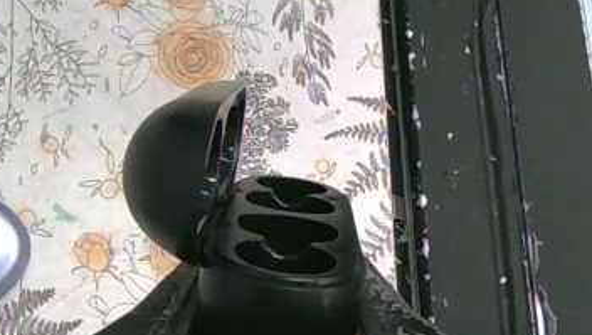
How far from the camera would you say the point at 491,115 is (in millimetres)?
420

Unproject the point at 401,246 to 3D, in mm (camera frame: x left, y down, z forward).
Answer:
(-56, 42, 387)

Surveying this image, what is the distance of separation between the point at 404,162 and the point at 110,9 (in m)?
0.180

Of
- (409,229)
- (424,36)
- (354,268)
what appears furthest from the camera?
(424,36)

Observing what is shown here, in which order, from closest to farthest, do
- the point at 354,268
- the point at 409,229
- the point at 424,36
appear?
the point at 354,268 < the point at 409,229 < the point at 424,36

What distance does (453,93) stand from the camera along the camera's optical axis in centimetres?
41.9

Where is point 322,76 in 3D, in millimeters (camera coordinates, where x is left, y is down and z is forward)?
(-14, -50, 403)

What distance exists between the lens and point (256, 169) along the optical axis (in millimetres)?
377

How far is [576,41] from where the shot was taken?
44.8 centimetres

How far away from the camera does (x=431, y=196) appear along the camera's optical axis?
0.397 metres

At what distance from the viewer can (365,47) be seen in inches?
16.34

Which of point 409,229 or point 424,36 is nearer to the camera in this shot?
point 409,229

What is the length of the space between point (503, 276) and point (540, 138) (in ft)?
0.283

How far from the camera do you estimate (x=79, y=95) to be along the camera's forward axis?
36.6cm

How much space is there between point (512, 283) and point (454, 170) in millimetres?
69

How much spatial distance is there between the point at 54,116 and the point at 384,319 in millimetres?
292

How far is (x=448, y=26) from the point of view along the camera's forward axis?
431 millimetres

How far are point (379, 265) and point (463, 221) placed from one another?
0.056 metres

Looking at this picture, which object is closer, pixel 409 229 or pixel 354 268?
pixel 354 268

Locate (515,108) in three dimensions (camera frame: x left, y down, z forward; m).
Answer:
(-0.128, -0.034, 0.424)

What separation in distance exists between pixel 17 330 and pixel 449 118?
0.253 metres

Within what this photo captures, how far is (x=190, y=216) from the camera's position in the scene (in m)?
0.097
